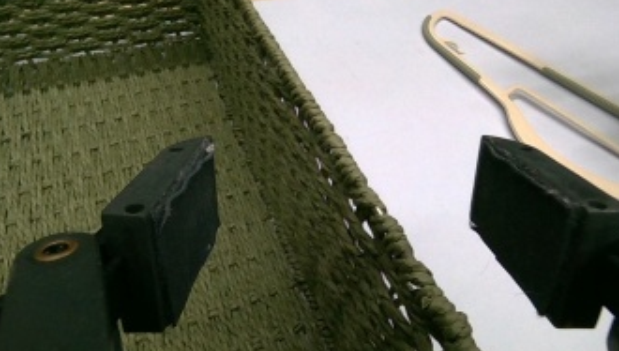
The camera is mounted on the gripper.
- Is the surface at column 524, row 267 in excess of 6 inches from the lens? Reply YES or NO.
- NO.
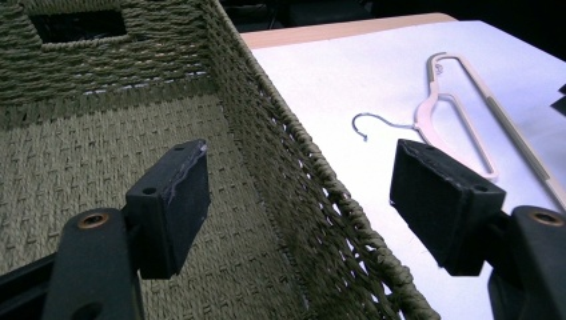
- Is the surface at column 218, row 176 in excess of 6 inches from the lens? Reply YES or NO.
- YES.
